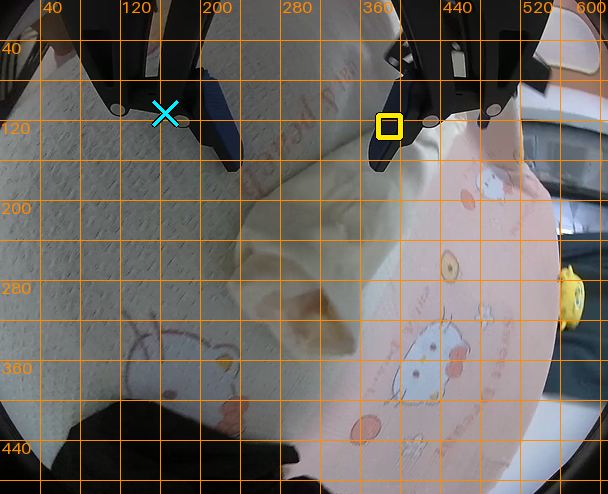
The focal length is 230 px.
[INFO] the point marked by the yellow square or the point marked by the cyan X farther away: point marked by the yellow square
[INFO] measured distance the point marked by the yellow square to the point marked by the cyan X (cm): 8.6
